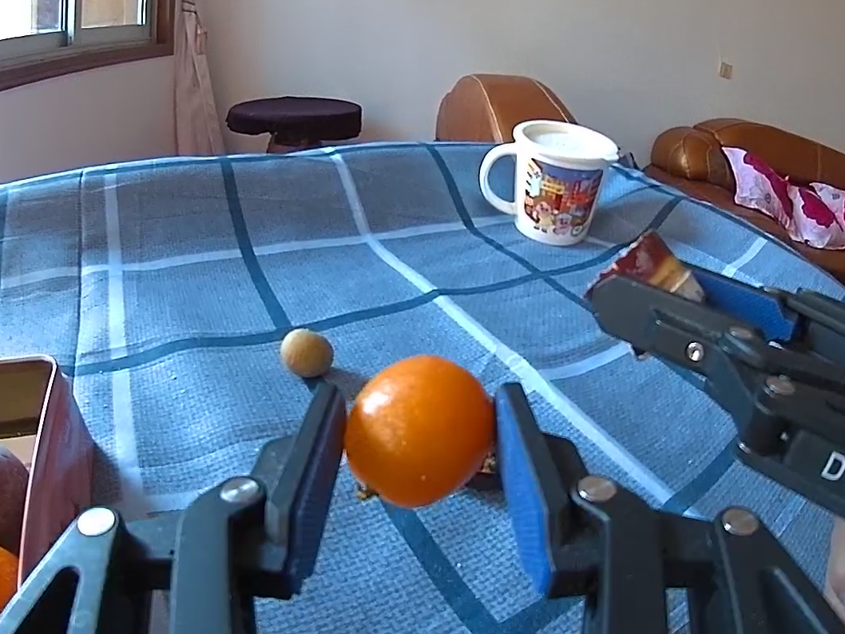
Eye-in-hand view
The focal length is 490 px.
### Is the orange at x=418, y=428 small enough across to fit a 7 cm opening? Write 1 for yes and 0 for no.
1

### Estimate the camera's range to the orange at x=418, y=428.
Approx. 10.7 cm.

